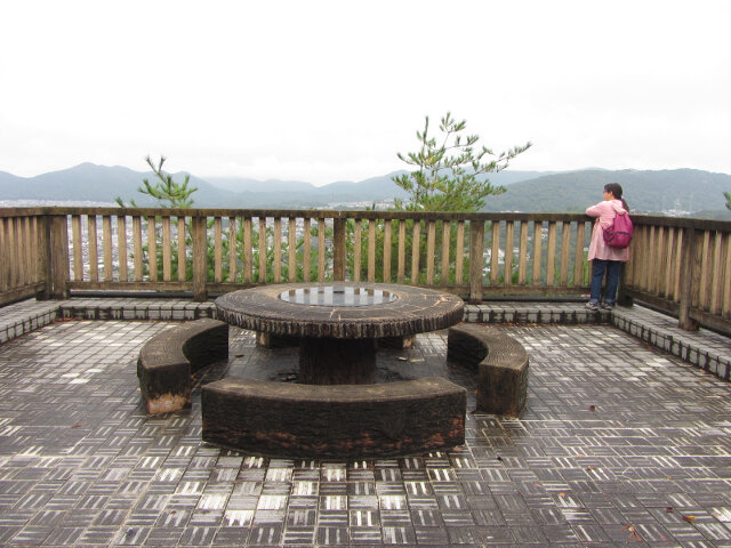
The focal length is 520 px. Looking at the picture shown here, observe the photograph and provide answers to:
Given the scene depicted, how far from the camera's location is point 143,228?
25.9ft

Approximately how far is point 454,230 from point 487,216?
14.1ft

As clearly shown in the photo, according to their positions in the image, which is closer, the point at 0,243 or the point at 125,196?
the point at 0,243

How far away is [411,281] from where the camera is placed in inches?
298

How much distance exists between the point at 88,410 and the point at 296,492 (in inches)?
77.4

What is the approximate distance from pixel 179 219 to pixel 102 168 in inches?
1436

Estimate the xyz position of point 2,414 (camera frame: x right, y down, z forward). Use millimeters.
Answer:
(-2576, 1002, 3697)

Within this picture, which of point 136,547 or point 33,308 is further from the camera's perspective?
point 33,308

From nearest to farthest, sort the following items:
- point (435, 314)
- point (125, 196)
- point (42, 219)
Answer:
1. point (435, 314)
2. point (42, 219)
3. point (125, 196)

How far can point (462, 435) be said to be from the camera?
130 inches

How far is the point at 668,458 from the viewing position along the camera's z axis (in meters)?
3.22

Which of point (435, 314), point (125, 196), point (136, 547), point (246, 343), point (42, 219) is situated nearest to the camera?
point (136, 547)

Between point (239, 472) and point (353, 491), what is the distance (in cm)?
68

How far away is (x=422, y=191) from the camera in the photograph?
11.1m

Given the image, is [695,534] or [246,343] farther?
[246,343]

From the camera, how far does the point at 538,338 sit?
6.16m

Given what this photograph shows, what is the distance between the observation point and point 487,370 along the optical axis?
3840 millimetres

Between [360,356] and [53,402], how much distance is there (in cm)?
235

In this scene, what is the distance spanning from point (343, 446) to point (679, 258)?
17.0 ft

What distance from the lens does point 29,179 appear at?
1282 inches

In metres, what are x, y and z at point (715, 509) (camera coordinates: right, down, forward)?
(1.79, 1.21, 2.66)

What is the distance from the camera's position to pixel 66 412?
148 inches

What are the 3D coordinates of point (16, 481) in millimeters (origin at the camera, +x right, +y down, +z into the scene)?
(-1896, 1126, 2828)
